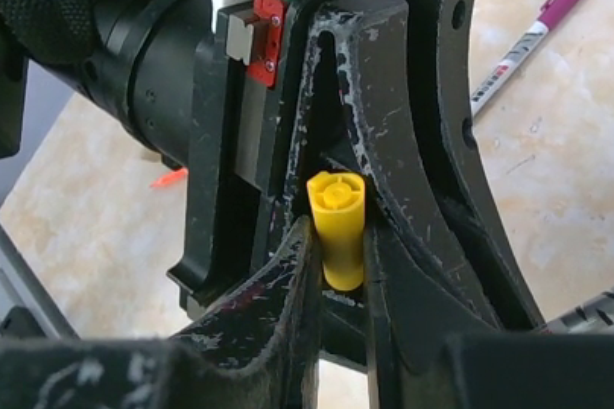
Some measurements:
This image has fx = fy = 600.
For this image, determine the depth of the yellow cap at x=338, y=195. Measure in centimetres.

12.7

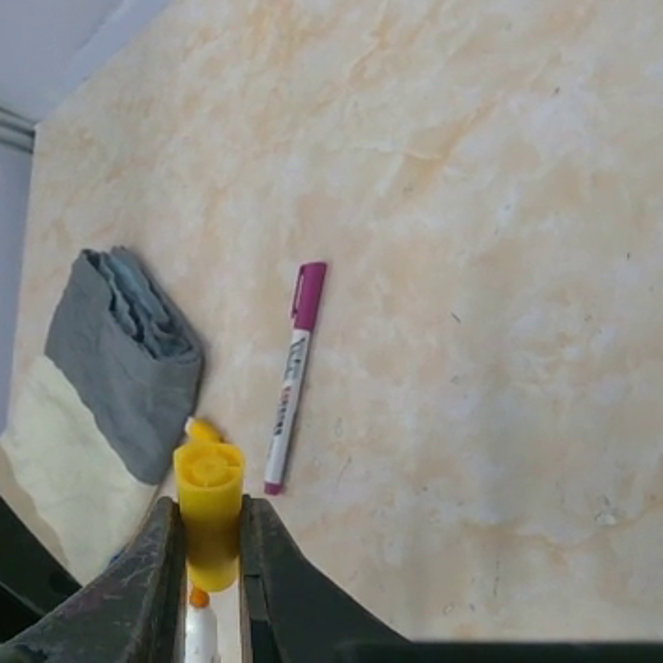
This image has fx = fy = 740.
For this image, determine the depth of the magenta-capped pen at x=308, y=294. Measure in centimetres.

43.3

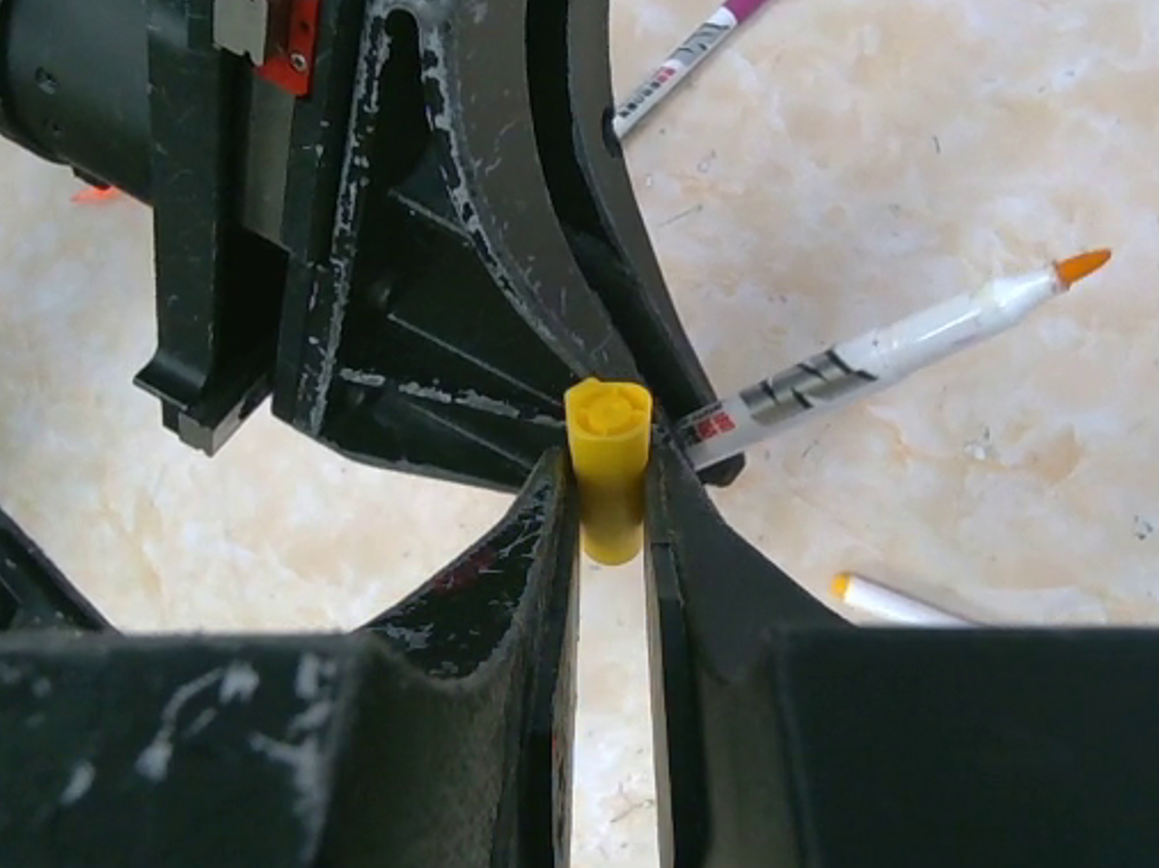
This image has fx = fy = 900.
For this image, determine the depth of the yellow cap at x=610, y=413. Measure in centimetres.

12.5

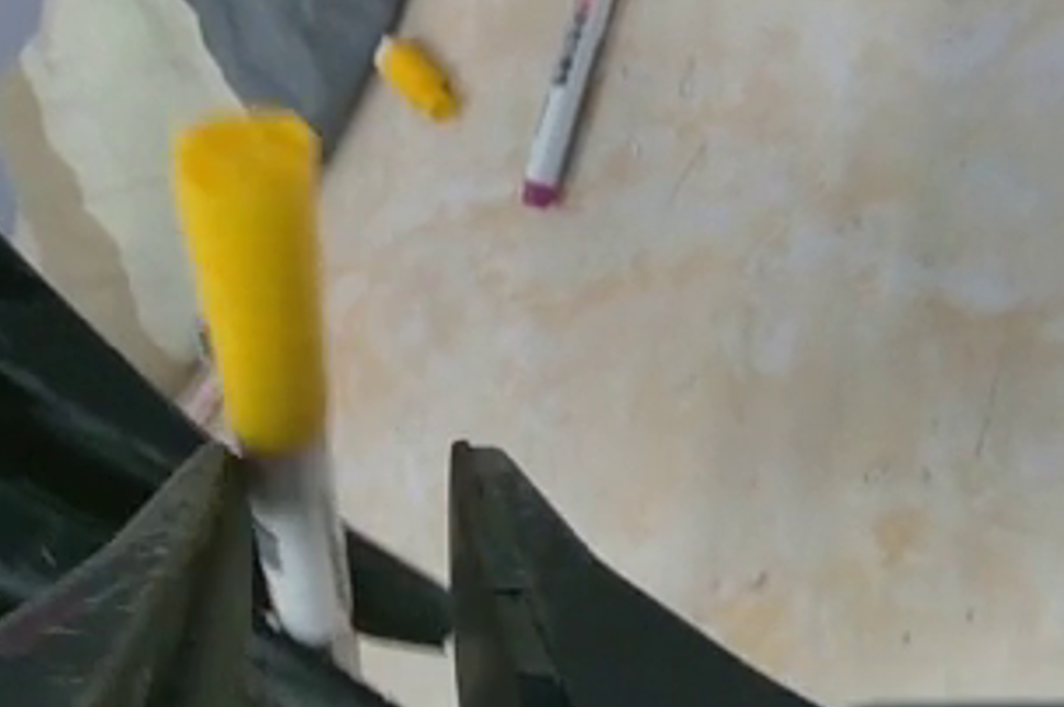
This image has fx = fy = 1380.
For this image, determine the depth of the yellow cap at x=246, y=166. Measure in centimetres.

11.5

